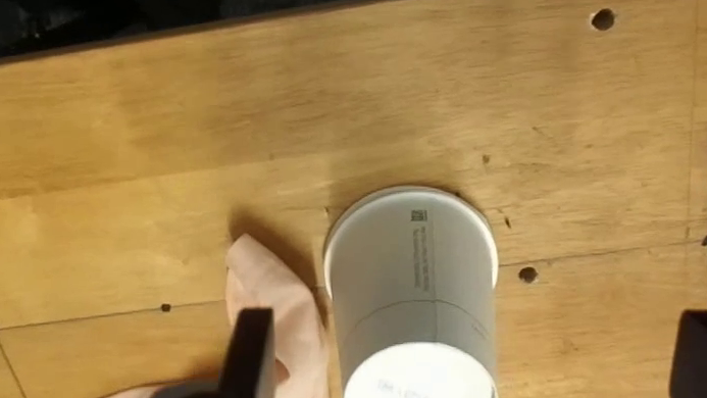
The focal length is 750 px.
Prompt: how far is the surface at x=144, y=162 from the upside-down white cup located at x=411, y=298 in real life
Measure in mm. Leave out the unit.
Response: 162

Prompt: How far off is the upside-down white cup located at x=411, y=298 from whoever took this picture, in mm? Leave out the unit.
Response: 300

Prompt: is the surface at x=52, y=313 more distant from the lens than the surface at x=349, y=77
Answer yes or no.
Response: Yes.

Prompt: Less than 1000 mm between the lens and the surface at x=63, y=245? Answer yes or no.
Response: Yes.

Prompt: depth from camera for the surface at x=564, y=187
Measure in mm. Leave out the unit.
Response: 377

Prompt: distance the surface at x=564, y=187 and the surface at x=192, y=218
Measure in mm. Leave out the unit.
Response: 191

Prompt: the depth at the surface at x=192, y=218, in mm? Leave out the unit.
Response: 390

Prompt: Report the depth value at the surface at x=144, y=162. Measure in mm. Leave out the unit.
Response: 378

